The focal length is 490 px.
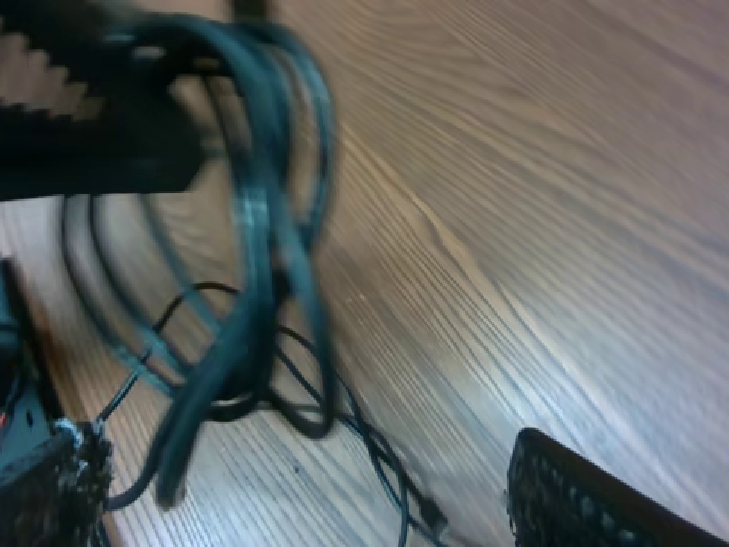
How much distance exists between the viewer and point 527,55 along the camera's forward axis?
41.8cm

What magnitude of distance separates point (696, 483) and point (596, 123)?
248mm

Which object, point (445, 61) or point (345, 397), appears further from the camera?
point (445, 61)

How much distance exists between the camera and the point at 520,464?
0.312 ft

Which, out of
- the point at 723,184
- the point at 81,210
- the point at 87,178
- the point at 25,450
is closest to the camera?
the point at 87,178

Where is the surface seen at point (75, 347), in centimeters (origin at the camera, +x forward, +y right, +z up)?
(44.9, -27.9, -7.1)

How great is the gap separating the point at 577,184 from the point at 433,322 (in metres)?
0.14

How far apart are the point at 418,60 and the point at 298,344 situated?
0.896 ft

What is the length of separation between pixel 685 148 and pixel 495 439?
0.24 metres

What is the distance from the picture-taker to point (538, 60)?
16.32 inches

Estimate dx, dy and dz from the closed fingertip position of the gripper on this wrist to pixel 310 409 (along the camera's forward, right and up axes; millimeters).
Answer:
(277, -32, -69)

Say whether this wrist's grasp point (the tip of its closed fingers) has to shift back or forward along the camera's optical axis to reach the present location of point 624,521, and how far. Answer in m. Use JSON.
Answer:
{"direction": "back", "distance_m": 0.029}

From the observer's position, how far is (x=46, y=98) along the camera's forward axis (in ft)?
0.31

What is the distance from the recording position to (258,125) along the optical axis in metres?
0.10

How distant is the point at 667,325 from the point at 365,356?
7.80 inches

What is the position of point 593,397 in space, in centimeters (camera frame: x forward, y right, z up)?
(32.8, 14.4, -7.9)

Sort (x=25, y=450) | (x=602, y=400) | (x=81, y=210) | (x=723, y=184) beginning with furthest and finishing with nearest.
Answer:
(x=81, y=210) → (x=25, y=450) → (x=723, y=184) → (x=602, y=400)

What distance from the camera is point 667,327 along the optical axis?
1.082ft

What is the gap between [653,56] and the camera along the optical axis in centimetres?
39.0

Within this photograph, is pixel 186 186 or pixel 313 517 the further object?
pixel 313 517

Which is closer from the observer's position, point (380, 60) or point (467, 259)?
point (467, 259)

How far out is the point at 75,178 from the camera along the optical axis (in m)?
0.11

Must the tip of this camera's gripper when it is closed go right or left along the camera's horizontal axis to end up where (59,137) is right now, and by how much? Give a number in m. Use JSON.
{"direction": "left", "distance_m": 0.057}

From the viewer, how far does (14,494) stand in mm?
62

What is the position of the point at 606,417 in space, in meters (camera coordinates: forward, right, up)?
(0.322, 0.150, -0.090)

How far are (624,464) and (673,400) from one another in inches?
1.92

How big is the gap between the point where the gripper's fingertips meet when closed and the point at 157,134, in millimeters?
81
